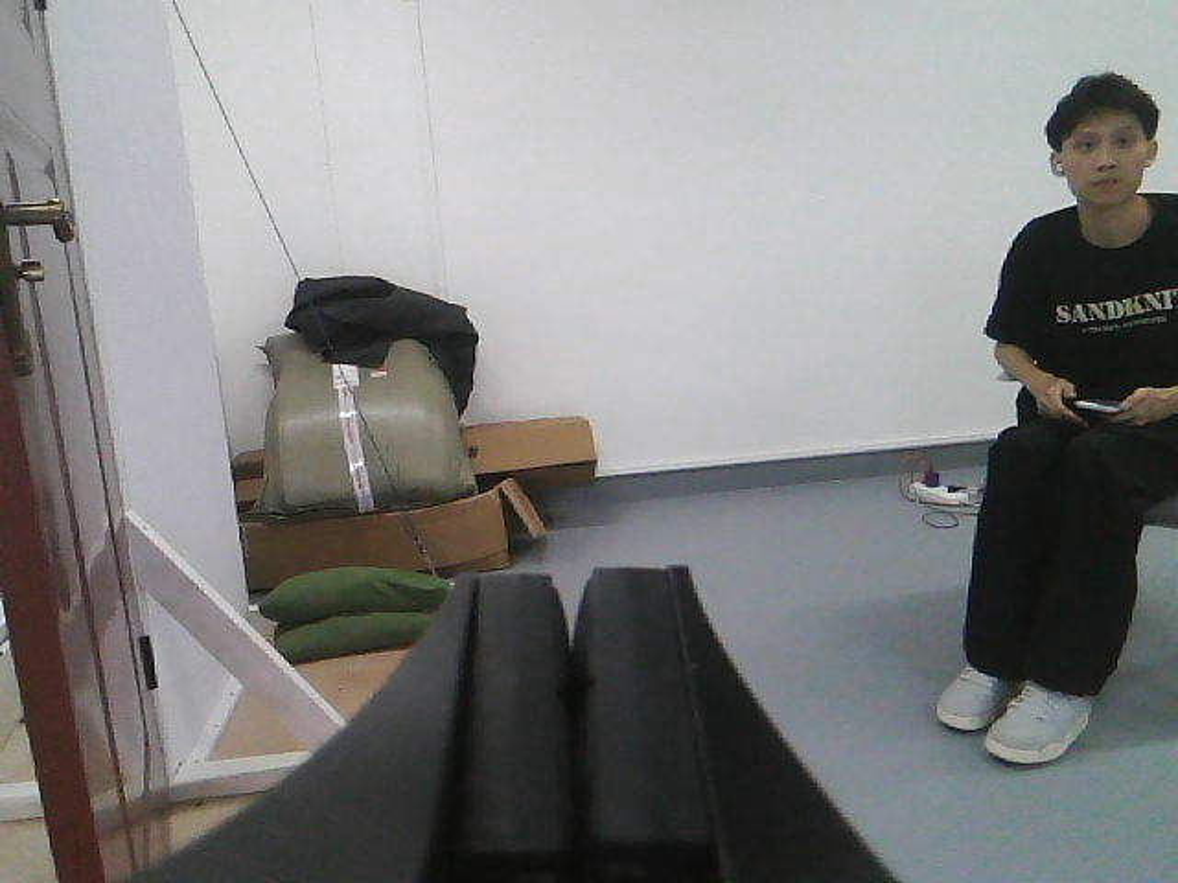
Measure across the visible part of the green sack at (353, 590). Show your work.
Physical size ≈ 11.4 cm
Edge pixels: (351, 568), (355, 613)
Apparent size = √((355 − 351)² + (613 − 568)²) = 45 px
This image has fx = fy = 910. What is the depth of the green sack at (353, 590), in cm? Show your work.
Distance from the camera = focal length × physical size ÷ apparent size = 910 × 11.4 ÷ 45 = 230.5 cm
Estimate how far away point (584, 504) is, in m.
3.402
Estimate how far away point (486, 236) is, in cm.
316.8
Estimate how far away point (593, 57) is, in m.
3.089
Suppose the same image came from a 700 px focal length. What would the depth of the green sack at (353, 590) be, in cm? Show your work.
Distance from the camera = focal length × physical size ÷ apparent size = 700 × 11.4 ÷ 45 = 177.3 cm
